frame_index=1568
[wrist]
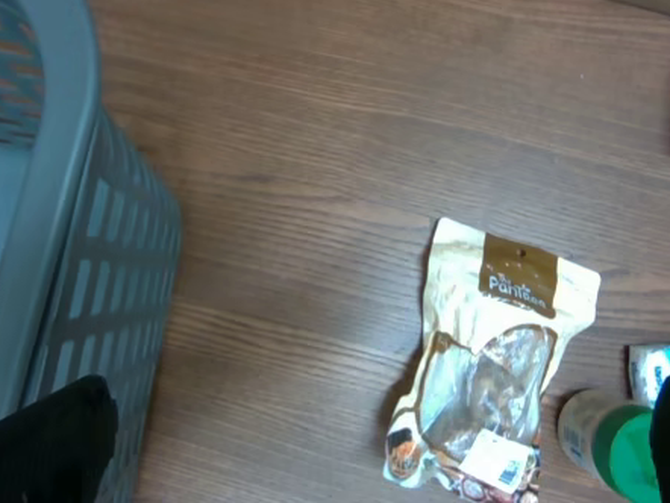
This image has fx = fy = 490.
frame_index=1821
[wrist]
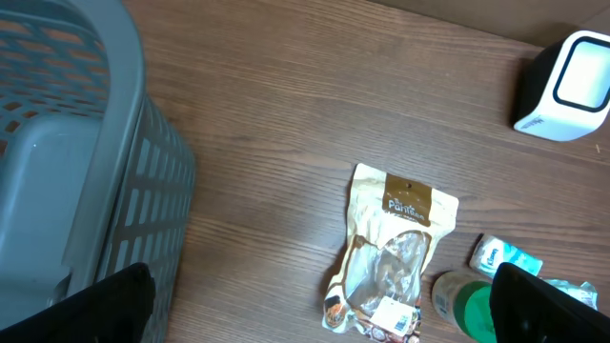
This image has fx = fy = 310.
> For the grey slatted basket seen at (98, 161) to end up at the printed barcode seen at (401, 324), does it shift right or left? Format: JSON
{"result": "right"}
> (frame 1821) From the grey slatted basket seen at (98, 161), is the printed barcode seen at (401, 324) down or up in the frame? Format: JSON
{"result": "down"}
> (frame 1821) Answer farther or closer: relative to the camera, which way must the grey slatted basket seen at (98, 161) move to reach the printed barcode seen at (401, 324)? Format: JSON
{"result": "farther"}
